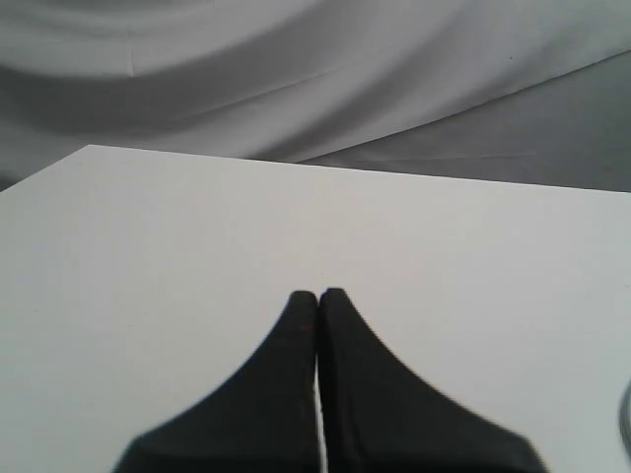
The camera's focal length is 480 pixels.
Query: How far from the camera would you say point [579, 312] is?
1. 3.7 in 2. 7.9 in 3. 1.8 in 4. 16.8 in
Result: 4
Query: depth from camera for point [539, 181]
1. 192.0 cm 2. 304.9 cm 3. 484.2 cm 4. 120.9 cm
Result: 4
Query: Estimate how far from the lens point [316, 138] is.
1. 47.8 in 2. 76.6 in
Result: 1
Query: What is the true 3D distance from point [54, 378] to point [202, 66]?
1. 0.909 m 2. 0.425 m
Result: 1
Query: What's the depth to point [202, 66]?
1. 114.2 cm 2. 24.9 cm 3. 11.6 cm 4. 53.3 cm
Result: 1
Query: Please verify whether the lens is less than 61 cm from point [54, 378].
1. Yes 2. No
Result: 1
